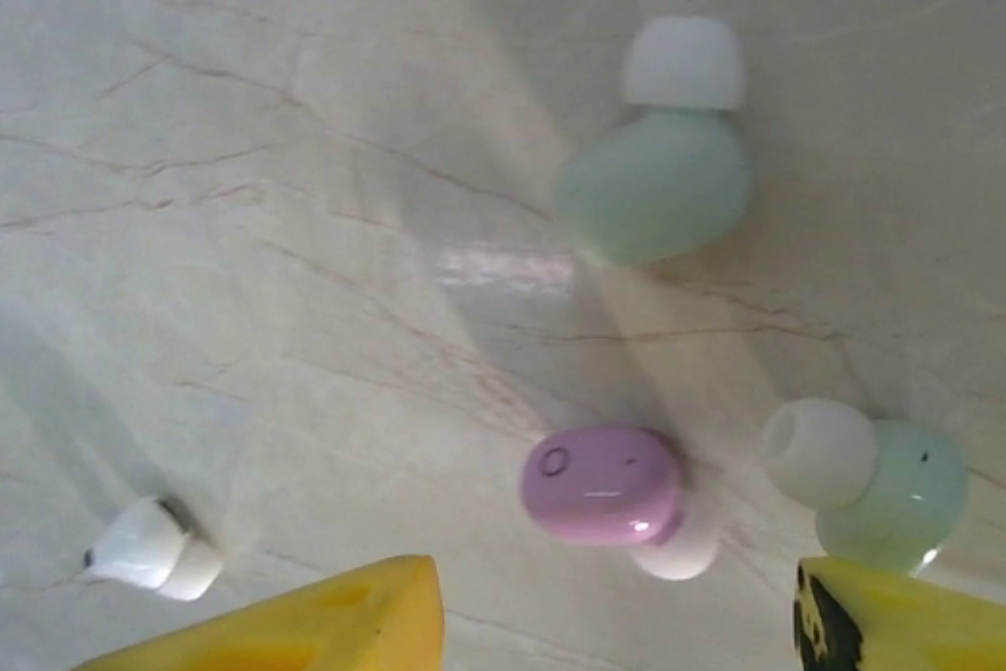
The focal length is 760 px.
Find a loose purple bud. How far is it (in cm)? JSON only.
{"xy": [601, 487], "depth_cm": 9.8}
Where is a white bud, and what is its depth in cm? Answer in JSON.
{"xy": [156, 548], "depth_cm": 14.5}
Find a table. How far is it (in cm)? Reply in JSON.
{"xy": [291, 135], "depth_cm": 10.3}
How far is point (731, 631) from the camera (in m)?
0.116
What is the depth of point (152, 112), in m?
0.110
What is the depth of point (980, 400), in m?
0.086
